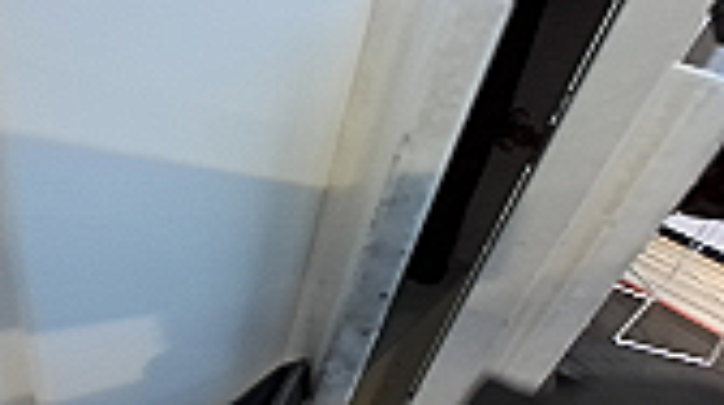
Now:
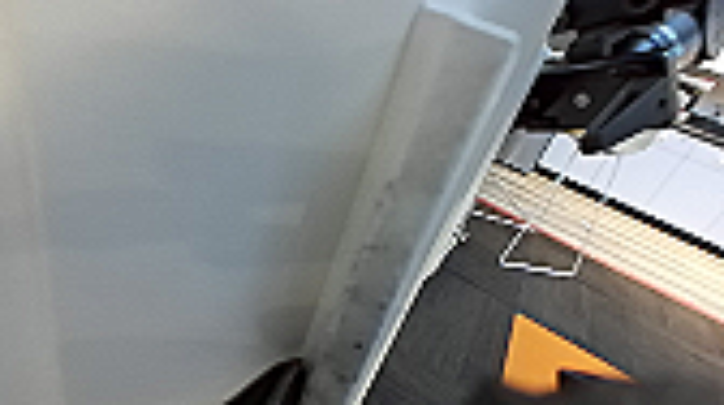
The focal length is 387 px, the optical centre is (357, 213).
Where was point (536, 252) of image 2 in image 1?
[663, 332]
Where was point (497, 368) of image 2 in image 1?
out of view
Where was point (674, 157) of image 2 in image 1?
out of view
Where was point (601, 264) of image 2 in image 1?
out of view
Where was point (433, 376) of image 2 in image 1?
out of view
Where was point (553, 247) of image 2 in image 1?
[684, 327]
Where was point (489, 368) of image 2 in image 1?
out of view
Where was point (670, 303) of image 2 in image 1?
out of view
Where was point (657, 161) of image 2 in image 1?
out of view
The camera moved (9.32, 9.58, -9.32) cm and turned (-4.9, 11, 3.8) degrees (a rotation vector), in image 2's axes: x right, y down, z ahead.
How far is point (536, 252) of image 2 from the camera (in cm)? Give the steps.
In image 1: (663, 332)
Lens distortion: small
With the camera's turn undone = (663, 332) rotated by (4.9, -11, -3.8) degrees = (558, 270)
Shift in x = 558 - 536 = 22 px
Pixels from centre = 558 - 357 = 201 px
Depth = (focal length * move right - pixels from centre * move ahead) / shift = (387 * 9.32 - 201 * (-9.32)) / 22 = (3606.84 - (-1873.32)) / 22 = 5480.16 / 22 = 249.1 cm
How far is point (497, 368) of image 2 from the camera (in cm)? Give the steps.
In image 1: out of view, so can't triangulate
Depth: about 155.7 cm
